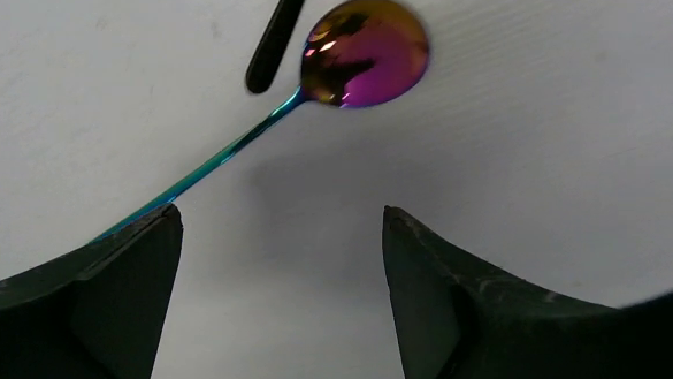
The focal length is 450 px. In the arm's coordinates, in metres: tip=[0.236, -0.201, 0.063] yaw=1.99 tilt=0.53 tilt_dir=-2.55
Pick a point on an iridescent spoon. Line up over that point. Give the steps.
Iridescent spoon: pixel (365, 55)
Going straight down, the gripper lands at: (297, 160)
Offset right in the picture ≈ 0.026 m
Offset up in the picture ≈ 0.049 m
Picture right, in the arm's axes = (cos(yaw), sin(yaw)) = (cos(1.99), sin(1.99)) = (-0.407, 0.913)
Picture up, in the arm's axes = (-sin(yaw), cos(yaw)) = (-0.913, -0.407)
Move = offset right × picture right + offset up × picture up = 0.026 × (-0.407, 0.913) + 0.049 × (-0.913, -0.407) = (-0.055, 0.004) m
New position = tip + move = (0.236, -0.201) + (-0.055, 0.004) = (0.181, -0.197) m
Distance to move = √((-0.055)² + 0.004²) = 0.055 m
Lined up already (within 0.02 m)? 0.055 ≥ 0.02, so no
